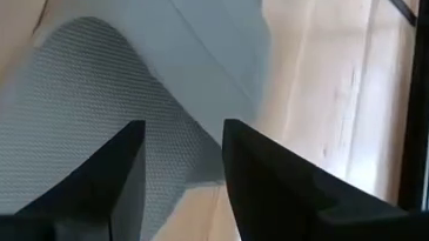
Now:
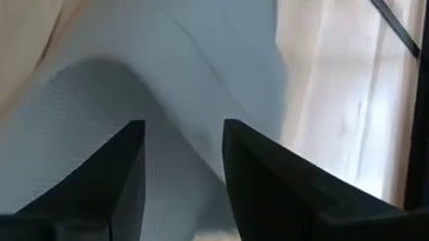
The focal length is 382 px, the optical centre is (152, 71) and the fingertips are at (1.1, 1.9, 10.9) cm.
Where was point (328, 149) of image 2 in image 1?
[322, 117]
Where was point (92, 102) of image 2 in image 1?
[84, 64]
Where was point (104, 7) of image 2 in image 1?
out of view
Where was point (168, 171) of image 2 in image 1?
[158, 128]
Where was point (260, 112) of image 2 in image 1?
[244, 73]
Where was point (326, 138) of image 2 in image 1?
[319, 106]
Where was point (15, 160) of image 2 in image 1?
[16, 120]
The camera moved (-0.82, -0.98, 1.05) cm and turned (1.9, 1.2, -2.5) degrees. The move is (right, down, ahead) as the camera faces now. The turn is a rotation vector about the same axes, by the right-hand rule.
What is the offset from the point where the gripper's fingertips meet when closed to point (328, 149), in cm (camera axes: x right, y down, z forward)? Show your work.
Match in image 1: (322, 117)
Lens distortion: small
Corrected for the turn = (322, 117) rotated by (-1.9, -1.2, 2.5) degrees = (311, 137)
Parallax in x = 311 - 328 = -17 px
Pixels from centre = 311 - 152 = 159 px
Depth = (focal length × move right - pixels from centre × move ahead) / parallax = (382 × (-0.82) - 159 × 1.05) / (-17) = (-313.24 - 166.95) / (-17) = -480.19 / (-17) = 28.2 cm
Right of the camera ≈ 13.1 cm
Down from the camera ≈ 5.9 cm
Offset = (right, down, depth) - fingertips = (13.1, 5.9, 28.2) - (1.1, 1.9, 10.9) = (12.0, 4.0, 17.3) cm
Between the fingers? no
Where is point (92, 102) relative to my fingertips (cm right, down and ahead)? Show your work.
Match in image 1: (84, 64)
Lens distortion: small
Corrected for the turn = (84, 64) rotated by (-1.9, -1.2, 2.5) degrees = (76, 74)
Parallax in y = 74 - 102 = -28 px
Pixels from centre = 74 - 71 = 3 px
Depth = (focal length × move down - pixels from centre × move ahead) / parallax = (382 × (-0.98) - 3 × 1.05) / (-28) = (-374.36 - 3.15) / (-28) = -377.51 / (-28) = 13.5 cm
Right of the camera = (x - centre x) × depth / focal length = (92 - 152) × 13.5 / 382 = -2.1 cm
Down from the camera = (y - centre y) × depth / focal length = (102 - 71) × 13.5 / 382 = 1.1 cm
Offset = (right, down, depth) - fingertips = (-2.1, 1.1, 13.5) - (1.1, 1.9, 10.9) = (-3.2, -0.8, 2.6) cm
Between the fingers? no
